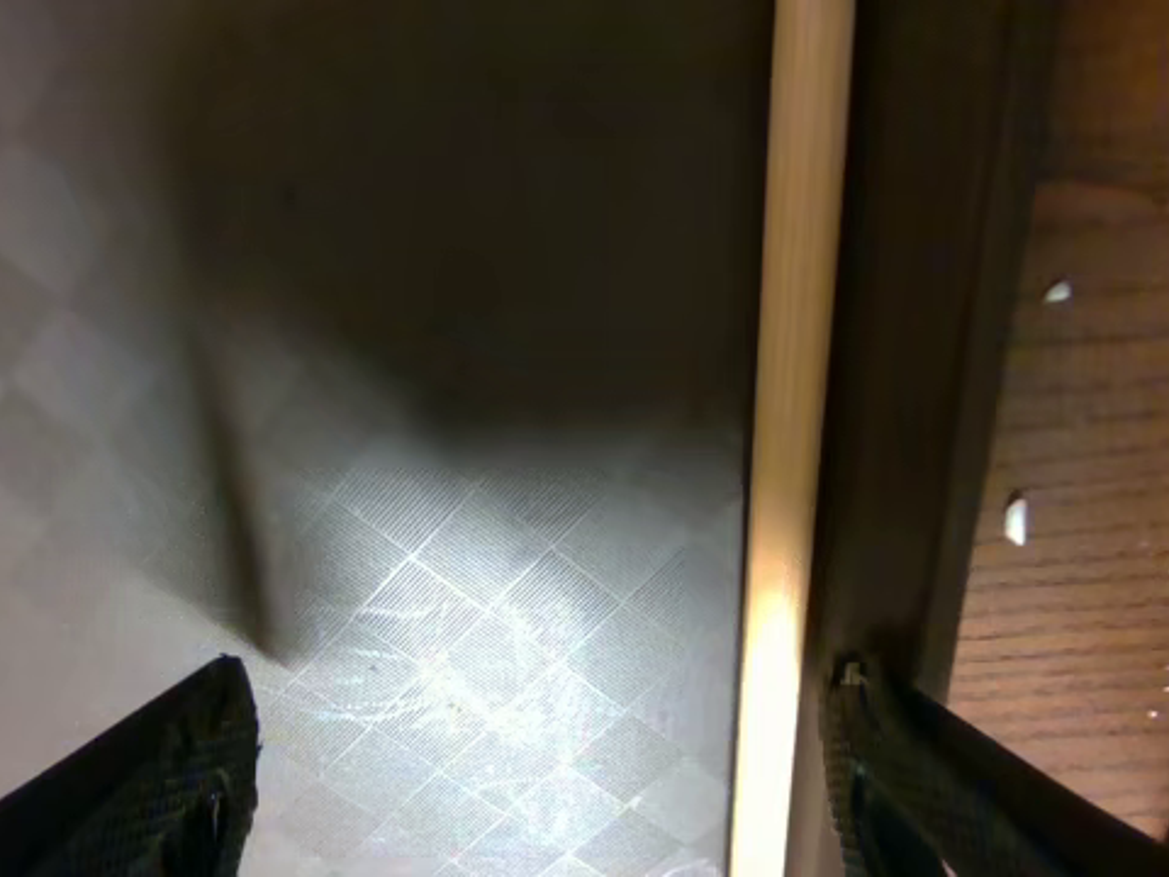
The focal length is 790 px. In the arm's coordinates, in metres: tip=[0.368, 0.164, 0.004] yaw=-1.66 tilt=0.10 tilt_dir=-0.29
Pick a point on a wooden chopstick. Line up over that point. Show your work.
Wooden chopstick: pixel (795, 366)
Spot straight below the gripper: (518, 659)
Offset right in the image ≈ 0.030 m
Offset up in the image ≈ 0.043 m
Image right, in the arm's axes = (cos(yaw), sin(yaw)) = (cos(-1.66), sin(-1.66)) = (-0.089, -0.996)
Image up, in the arm's axes = (-sin(yaw), cos(yaw)) = (0.996, -0.089)
Move = offset right × image right + offset up × image up = 0.030 × (-0.089, -0.996) + 0.043 × (0.996, -0.089) = (0.040, -0.034) m
New position = tip + move = (0.368, 0.164) + (0.040, -0.034) = (0.408, 0.130) m
Length of the move = √(0.040² + (-0.034)²) = 0.052 m
Lined up to begin with (within 0.02 m)? 0.052 ≥ 0.02, so no
